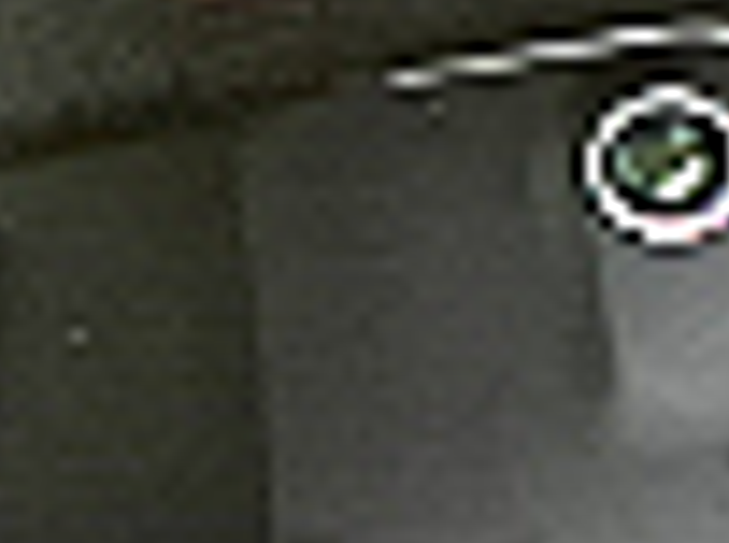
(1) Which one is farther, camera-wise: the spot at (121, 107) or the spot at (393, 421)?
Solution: the spot at (121, 107)
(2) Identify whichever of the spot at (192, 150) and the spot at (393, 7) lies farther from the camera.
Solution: the spot at (393, 7)
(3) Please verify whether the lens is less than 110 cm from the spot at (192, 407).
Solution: yes
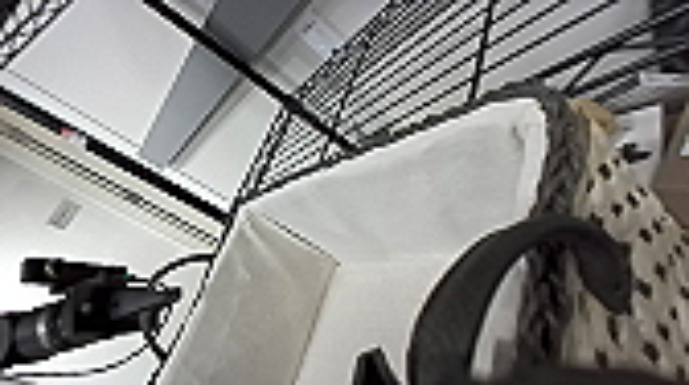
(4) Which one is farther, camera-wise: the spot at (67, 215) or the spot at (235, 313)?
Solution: the spot at (67, 215)
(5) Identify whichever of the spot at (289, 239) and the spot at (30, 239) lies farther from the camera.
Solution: the spot at (30, 239)
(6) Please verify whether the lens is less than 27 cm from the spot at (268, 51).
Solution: no
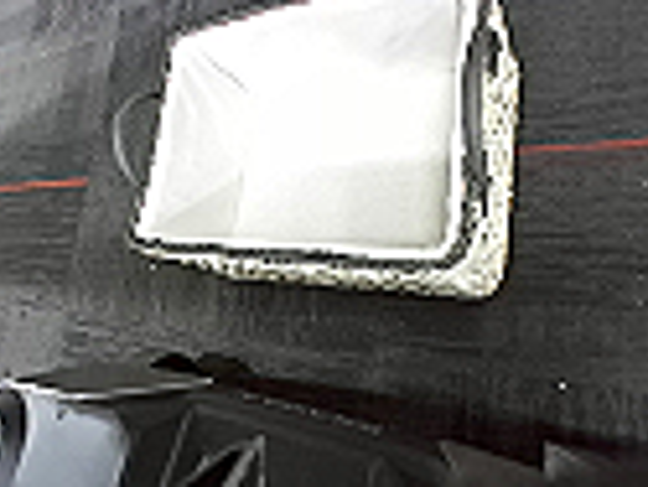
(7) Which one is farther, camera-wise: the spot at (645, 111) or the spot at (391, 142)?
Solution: the spot at (391, 142)
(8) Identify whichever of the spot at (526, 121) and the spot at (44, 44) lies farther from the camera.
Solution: the spot at (44, 44)
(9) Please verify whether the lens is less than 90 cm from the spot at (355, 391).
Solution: yes
